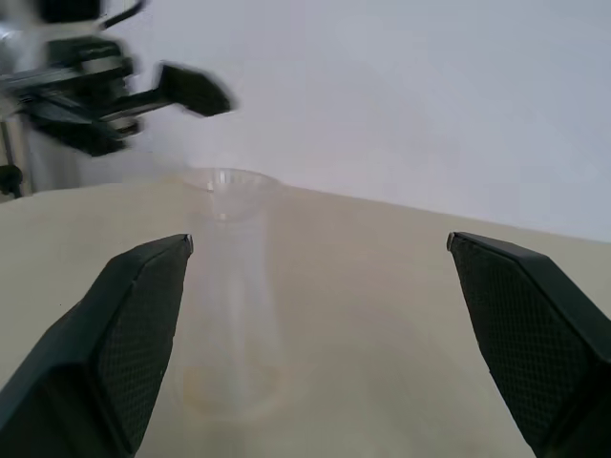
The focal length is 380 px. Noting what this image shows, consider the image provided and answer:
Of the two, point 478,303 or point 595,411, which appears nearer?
point 595,411

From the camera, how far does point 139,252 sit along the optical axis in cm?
7.9

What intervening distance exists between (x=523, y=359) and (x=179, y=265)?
3.06 inches

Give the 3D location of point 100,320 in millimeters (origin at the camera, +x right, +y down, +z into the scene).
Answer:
(-32, 15, 59)

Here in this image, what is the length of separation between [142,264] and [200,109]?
0.215 m

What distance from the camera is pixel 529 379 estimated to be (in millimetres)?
68

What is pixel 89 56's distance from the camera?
0.774 feet

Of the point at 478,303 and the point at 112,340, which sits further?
the point at 478,303

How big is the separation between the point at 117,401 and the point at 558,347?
0.072 m

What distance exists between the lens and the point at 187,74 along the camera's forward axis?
25.4cm

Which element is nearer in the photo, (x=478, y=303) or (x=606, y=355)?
(x=606, y=355)

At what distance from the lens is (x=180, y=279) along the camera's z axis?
9.6cm

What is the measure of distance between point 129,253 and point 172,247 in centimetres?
1.3

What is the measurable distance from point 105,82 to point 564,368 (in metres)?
0.262

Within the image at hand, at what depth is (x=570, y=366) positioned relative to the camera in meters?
0.059

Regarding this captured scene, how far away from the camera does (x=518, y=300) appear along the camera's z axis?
7.0 centimetres

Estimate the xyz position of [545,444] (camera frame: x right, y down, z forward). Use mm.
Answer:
(42, 37, 64)

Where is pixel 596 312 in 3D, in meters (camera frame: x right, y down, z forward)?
(0.049, 0.014, 0.061)

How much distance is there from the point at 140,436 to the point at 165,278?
0.031m

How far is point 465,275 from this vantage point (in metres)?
0.092

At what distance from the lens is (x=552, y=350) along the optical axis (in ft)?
0.204
